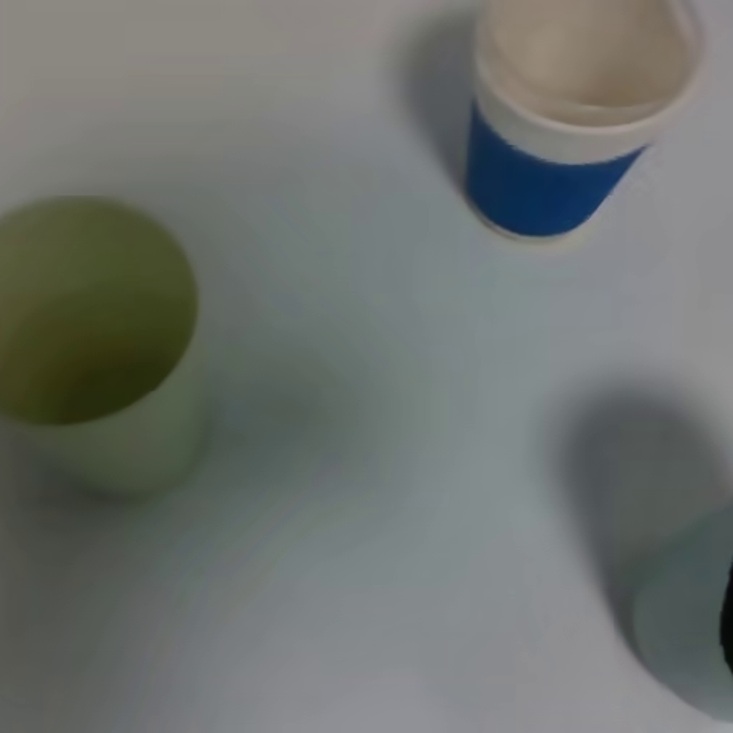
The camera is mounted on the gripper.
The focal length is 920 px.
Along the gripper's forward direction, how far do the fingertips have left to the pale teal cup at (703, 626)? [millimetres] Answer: 113 millimeters
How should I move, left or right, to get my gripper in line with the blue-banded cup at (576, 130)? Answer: right
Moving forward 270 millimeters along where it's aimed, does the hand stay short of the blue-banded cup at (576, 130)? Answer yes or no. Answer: no
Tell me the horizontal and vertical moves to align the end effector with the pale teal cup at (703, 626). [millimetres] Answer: right 103 millimeters and down 90 millimeters
